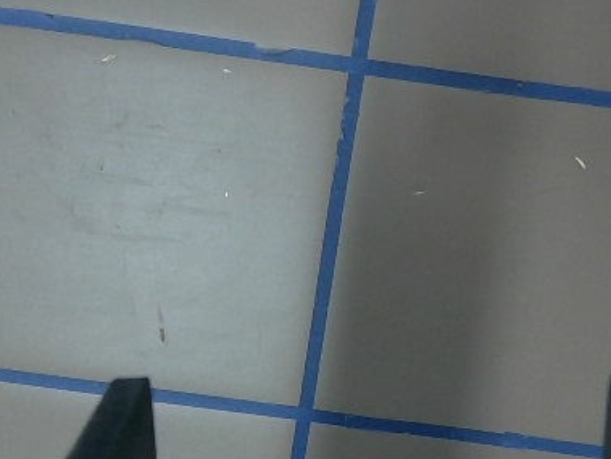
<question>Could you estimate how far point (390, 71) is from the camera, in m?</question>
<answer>about 0.459 m</answer>
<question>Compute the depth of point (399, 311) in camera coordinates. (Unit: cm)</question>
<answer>about 49.9 cm</answer>
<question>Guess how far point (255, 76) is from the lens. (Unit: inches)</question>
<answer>about 18.2 in</answer>
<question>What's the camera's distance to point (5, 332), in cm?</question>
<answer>about 51.3 cm</answer>
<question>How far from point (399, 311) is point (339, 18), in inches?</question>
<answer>about 7.6 in</answer>
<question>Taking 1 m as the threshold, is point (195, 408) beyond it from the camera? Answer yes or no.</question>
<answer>no</answer>
